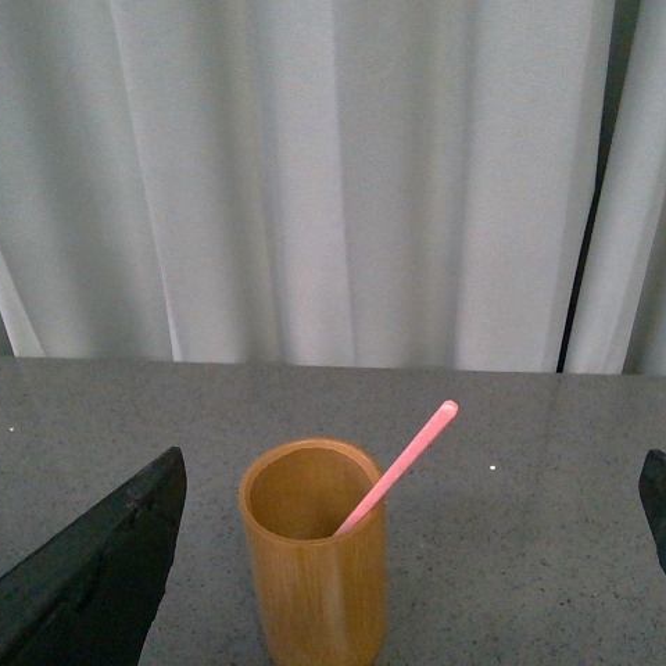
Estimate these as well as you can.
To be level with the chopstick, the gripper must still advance 12 cm.
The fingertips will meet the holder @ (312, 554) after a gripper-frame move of 3 cm to the left, 16 cm down and 11 cm forward.
